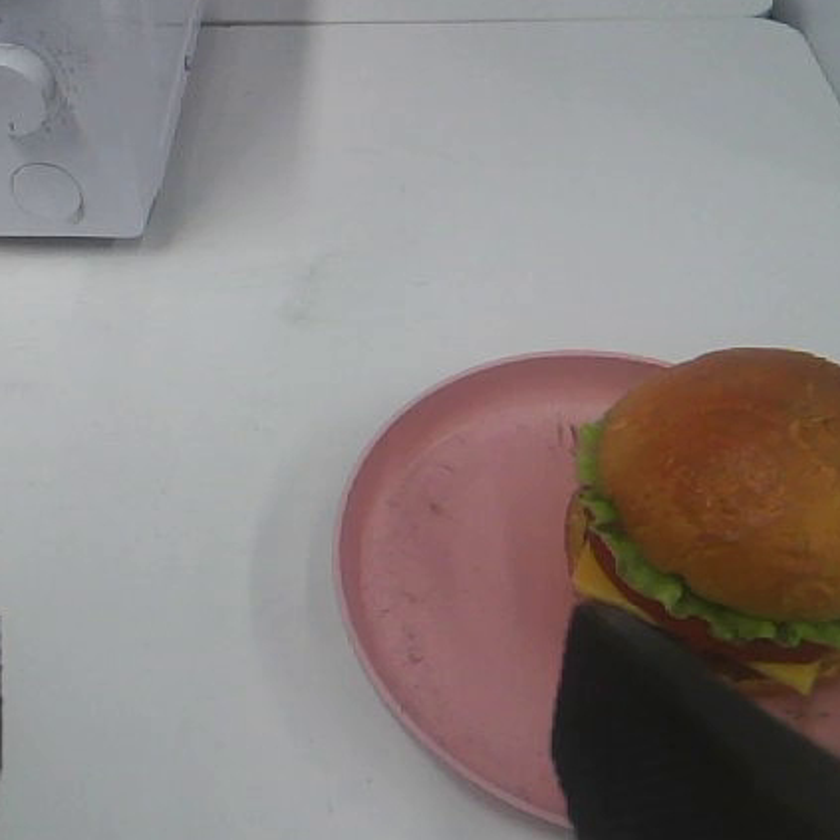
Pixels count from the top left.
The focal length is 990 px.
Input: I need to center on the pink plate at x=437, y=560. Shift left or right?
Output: Right
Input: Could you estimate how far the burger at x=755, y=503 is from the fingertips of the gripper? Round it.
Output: About 0.23 m
